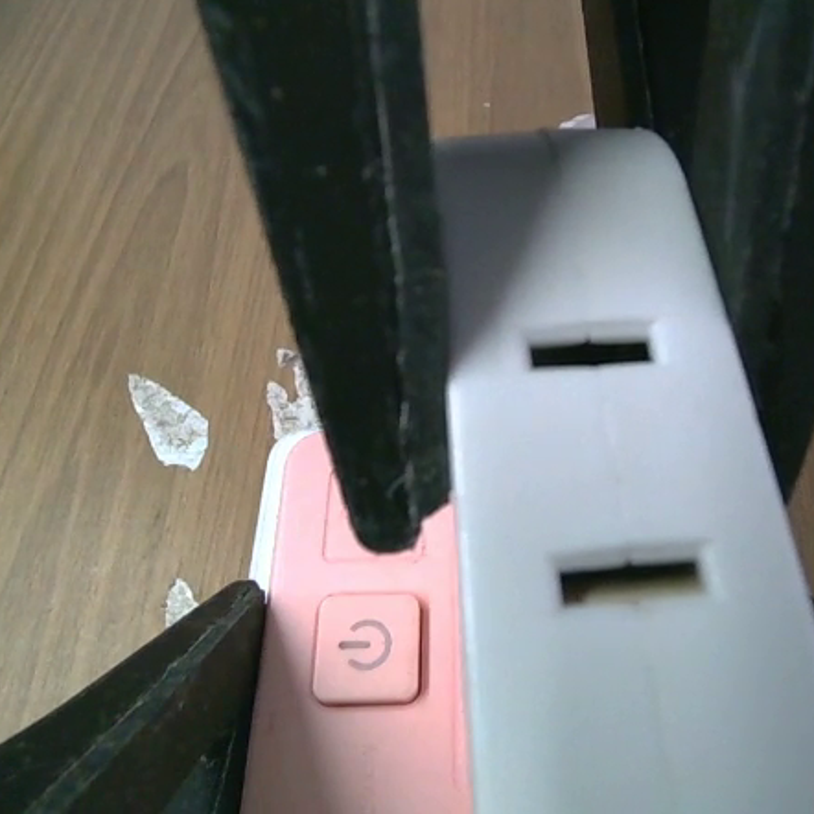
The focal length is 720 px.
**Is the target, the pink adapter @ 358,713, left or right of where the fingers are?**
Left

